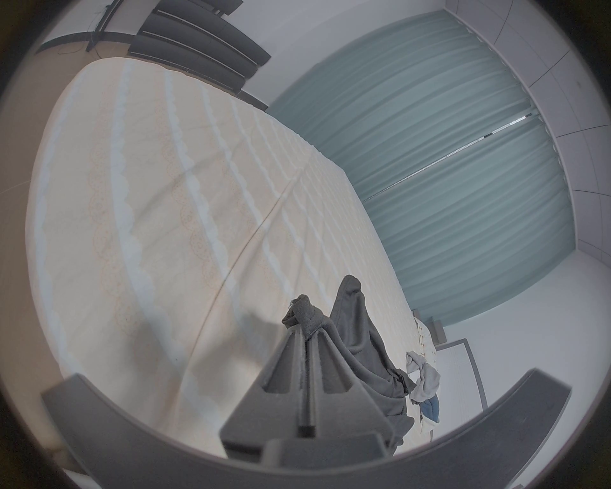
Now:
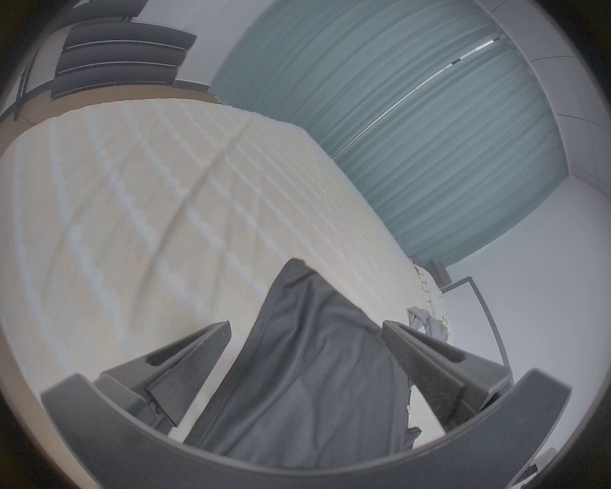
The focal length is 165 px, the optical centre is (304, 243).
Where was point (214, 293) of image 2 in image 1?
[296, 279]
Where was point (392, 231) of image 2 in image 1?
[399, 282]
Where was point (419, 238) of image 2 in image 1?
[423, 294]
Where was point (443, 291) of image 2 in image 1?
[437, 349]
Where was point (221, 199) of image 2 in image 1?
[300, 210]
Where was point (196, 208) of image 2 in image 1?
[286, 210]
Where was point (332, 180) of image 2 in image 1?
[361, 222]
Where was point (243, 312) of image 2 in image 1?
[312, 302]
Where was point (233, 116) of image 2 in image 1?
[301, 145]
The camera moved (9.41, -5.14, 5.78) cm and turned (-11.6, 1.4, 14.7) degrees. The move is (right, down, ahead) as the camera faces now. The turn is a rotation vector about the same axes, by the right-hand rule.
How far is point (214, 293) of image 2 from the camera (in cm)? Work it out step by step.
In image 1: (296, 279)
Lens distortion: too large to triangulate
Depth by eye: about 17.2 cm
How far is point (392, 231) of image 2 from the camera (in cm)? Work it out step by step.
In image 1: (399, 282)
Lens distortion: too large to triangulate
Depth by eye: about 152.8 cm
